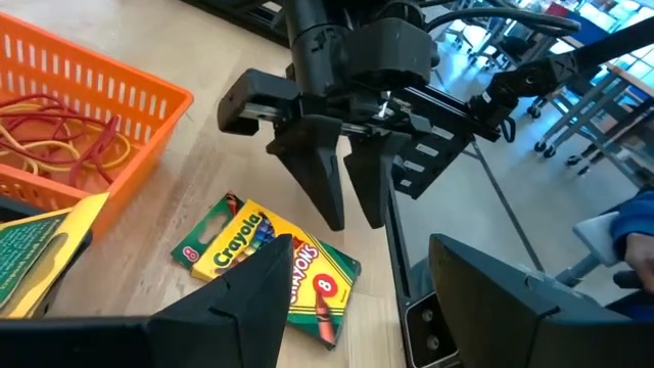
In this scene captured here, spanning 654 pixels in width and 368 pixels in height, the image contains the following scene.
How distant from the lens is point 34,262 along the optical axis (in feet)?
0.347

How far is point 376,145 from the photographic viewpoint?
27.4 cm

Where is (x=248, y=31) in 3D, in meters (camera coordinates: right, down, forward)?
(-0.121, -0.235, 0.494)

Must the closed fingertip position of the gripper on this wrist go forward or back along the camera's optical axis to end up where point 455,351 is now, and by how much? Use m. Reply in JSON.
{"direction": "forward", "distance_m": 0.083}

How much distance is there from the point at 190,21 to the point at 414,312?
0.441 m

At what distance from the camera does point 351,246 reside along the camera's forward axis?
0.279m

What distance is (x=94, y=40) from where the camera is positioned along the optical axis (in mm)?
322

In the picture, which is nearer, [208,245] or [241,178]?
[208,245]

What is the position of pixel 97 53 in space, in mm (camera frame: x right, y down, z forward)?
(-157, -91, 222)

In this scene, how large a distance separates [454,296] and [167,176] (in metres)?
0.226

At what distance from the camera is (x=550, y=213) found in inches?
102.12

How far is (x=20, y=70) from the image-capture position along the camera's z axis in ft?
0.733

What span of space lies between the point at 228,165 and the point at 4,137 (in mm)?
139

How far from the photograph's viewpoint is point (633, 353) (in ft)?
0.139

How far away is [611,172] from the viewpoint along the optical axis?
3.802m

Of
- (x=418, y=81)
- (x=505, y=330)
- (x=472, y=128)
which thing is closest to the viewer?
(x=505, y=330)

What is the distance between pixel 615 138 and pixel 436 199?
259.0cm

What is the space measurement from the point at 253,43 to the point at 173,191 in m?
0.311

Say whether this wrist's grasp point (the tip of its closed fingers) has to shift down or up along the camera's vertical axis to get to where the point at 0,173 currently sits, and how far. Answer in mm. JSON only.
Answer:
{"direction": "up", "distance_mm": 25}

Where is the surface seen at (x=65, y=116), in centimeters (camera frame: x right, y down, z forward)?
(-18.4, -5.0, 22.9)

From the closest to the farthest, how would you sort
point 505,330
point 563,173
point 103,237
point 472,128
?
point 505,330
point 103,237
point 472,128
point 563,173

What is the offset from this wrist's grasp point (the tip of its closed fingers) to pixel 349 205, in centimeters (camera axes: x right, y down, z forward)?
(0.9, -0.2, 20.5)

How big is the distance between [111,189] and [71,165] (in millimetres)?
86

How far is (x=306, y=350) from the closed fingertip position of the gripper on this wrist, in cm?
12.5

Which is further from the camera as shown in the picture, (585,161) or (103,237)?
(585,161)

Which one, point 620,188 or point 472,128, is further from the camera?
point 620,188

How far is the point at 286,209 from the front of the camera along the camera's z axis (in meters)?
0.278
